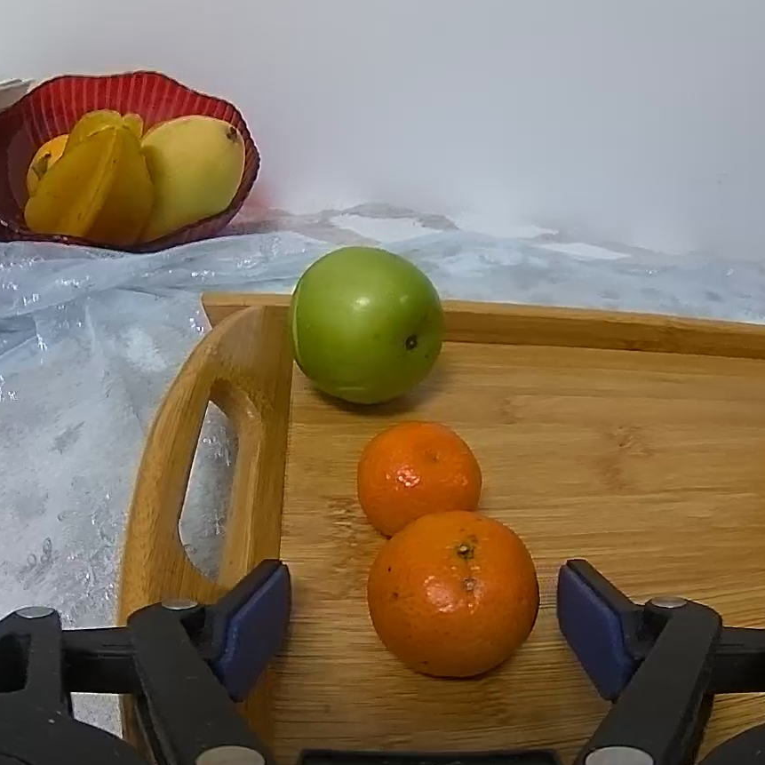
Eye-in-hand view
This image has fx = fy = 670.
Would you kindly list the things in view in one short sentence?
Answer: There is a green fruit, two orange citrus fruits, a wooden tray, a red bowl of yellow fruit, a plastic-covered surface, a pale wall and a gripper.
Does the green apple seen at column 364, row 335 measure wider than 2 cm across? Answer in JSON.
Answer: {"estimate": true}
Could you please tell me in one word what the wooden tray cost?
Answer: Unknown
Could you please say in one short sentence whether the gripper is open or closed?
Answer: The gripper is open.
